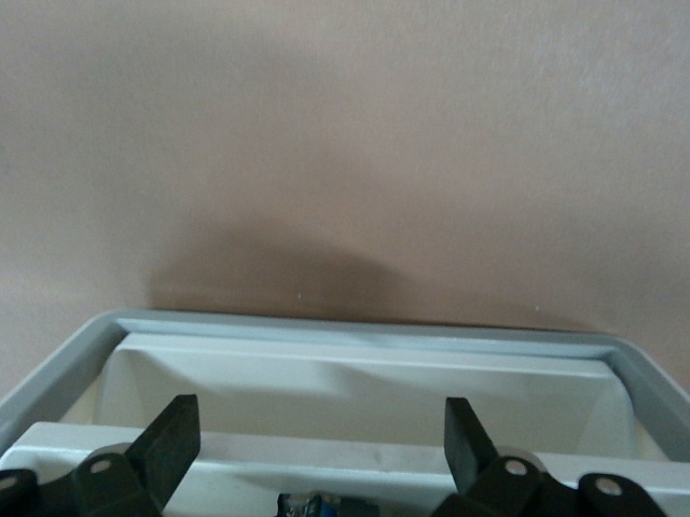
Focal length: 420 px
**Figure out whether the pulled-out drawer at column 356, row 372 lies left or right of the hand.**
right

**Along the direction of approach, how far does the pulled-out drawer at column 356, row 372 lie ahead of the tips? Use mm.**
43

